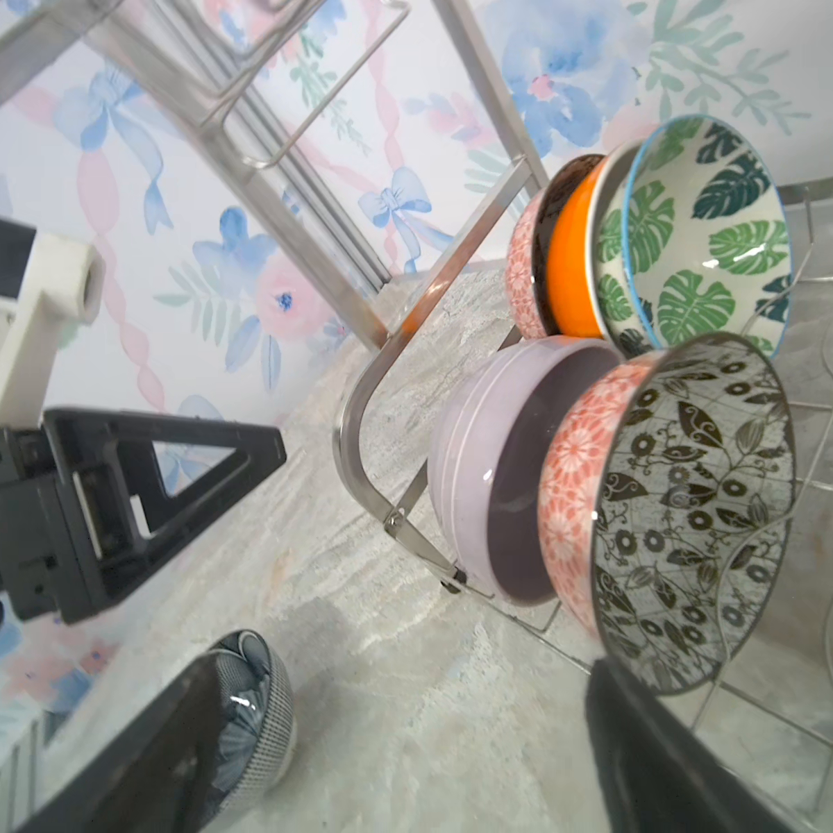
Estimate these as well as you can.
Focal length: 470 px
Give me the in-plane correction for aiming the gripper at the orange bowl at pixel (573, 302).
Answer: 8.5 centimetres right / 3.2 centimetres up.
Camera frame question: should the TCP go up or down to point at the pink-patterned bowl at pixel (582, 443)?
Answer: Up.
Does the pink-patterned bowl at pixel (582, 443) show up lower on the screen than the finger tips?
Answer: No.
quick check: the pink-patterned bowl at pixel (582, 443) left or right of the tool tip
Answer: Right.
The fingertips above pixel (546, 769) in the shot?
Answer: Yes.
